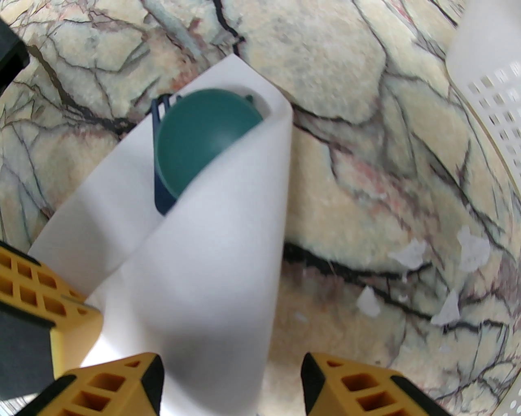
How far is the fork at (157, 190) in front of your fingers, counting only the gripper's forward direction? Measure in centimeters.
Approx. 4.2 centimeters.

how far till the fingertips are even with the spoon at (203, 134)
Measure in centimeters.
Something like 4.3 centimeters.

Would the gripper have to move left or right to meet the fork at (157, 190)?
Left, as far as I can tell.

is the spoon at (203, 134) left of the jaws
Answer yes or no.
yes

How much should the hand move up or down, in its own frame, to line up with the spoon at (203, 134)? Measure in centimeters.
Move 6.5 centimeters up.

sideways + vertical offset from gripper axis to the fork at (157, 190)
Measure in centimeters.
The gripper should go 3.4 centimeters left and 4.2 centimeters up.

